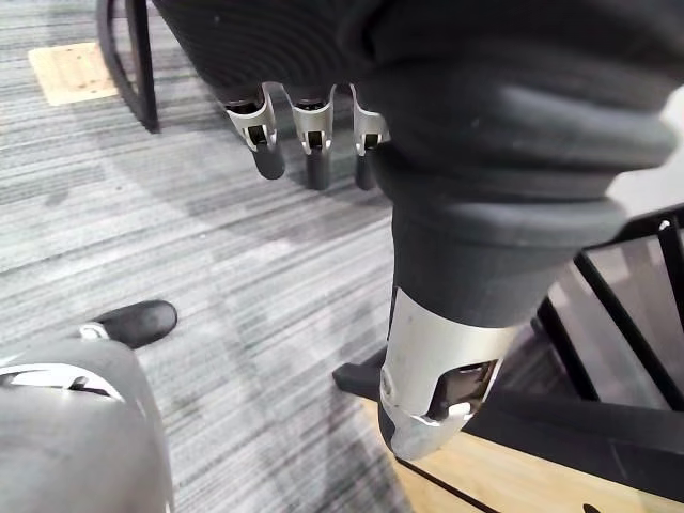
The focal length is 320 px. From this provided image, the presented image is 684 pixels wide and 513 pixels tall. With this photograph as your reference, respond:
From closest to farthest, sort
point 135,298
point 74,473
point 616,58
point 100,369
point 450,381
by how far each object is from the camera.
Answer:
point 616,58
point 450,381
point 74,473
point 100,369
point 135,298

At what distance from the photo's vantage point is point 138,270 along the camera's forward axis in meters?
0.566

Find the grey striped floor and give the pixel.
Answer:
(215, 266)

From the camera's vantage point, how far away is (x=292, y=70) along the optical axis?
7.8 cm

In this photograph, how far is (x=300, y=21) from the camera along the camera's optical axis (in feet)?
0.214

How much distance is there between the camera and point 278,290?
2.151ft

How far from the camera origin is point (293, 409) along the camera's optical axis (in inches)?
24.91

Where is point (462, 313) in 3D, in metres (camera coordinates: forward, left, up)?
(0.065, -0.022, -0.010)

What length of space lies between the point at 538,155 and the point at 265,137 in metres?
0.136

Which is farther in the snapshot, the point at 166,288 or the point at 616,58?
the point at 166,288

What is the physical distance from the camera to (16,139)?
0.526 m

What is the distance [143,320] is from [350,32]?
1.877 ft

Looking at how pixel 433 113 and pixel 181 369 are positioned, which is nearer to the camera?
pixel 433 113

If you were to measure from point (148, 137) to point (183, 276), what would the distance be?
0.875ft

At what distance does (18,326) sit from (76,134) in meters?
0.331

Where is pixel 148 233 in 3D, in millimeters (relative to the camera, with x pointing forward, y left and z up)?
(579, 364, 59)

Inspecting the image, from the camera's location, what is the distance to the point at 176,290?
0.586m

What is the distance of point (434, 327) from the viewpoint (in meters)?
0.069
